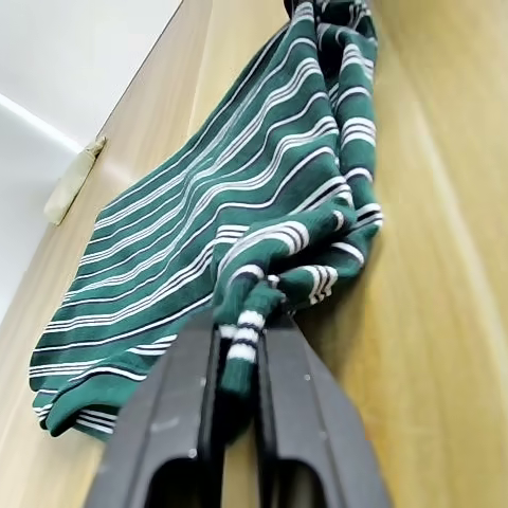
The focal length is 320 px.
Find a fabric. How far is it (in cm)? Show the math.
Pixel: (283, 134)
Edges: (54, 434), (371, 87)
Size in pixels = √((371 − 54)² + (434 − 87)²) = 470 px
Actual size ≈ 20.7 cm
Distance from the camera = focal length × actual size ÷ size in pixels = 320 × 20.7 ÷ 470 = 14.1 cm
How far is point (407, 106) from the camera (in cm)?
12.3
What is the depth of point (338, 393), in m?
0.062
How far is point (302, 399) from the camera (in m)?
0.060
